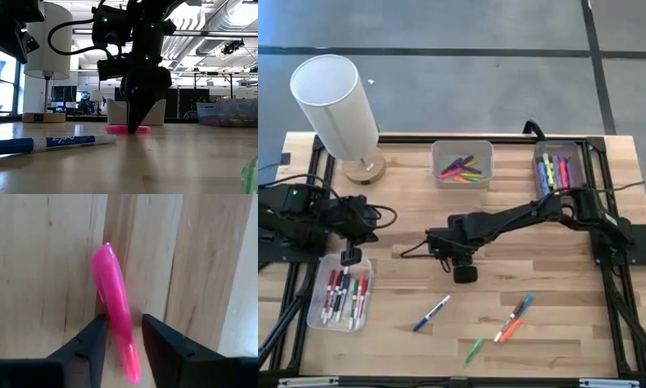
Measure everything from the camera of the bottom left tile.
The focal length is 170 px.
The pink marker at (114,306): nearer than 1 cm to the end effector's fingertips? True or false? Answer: false
